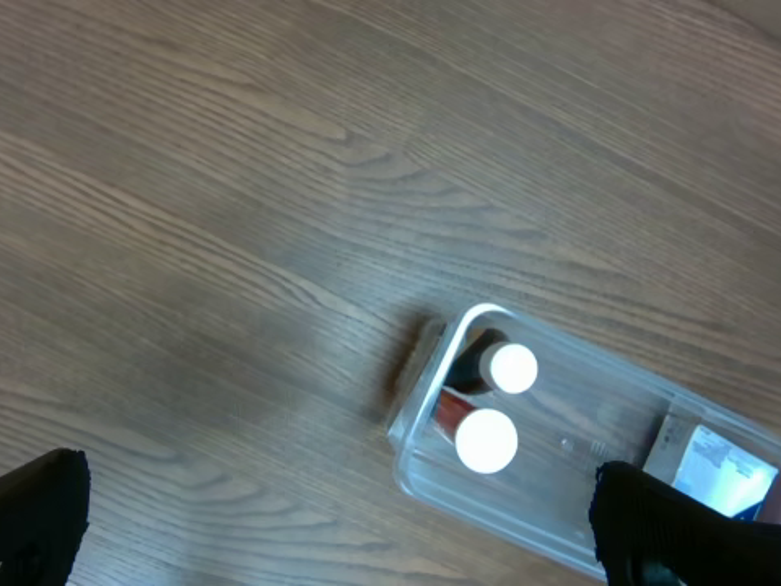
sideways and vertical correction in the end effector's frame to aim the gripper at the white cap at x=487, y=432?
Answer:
8 centimeters right, 12 centimeters down.
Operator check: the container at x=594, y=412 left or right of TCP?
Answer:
Right.
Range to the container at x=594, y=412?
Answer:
44 centimeters.
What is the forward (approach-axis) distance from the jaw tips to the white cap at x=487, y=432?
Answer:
15 centimeters.
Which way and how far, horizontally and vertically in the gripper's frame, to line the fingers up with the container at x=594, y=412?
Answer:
21 centimeters right, 21 centimeters down.
